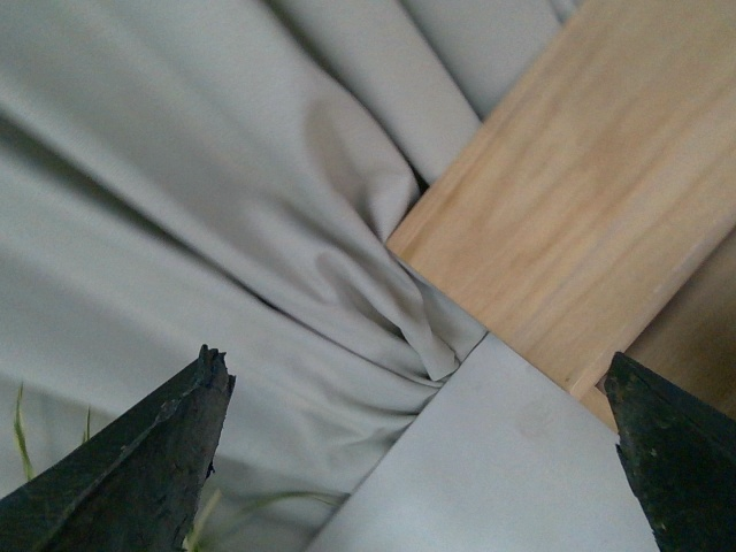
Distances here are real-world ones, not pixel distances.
Operator: Measure the straight-line distance from pixel (504, 91) to pixel (294, 381). No need to be exact. Tell me briefly.
Robot: The distance is about 353 millimeters.
Operator: What's the depth of pixel (504, 91) in this frame? No need to be exact. Tell me briefly.
Robot: I'd say 418 millimeters.
Operator: Which is farther out, pixel (177, 37) or pixel (294, 381)? Tell me briefly.
Robot: Pixel (294, 381), by depth.
Operator: Which one's further back, pixel (222, 215) or pixel (385, 196)? Tell me briefly.
Robot: Pixel (385, 196) is further.
Operator: Pixel (177, 37) is how far from pixel (385, 196)? No need to be exact. Tell me briefly.
Robot: About 209 millimeters apart.
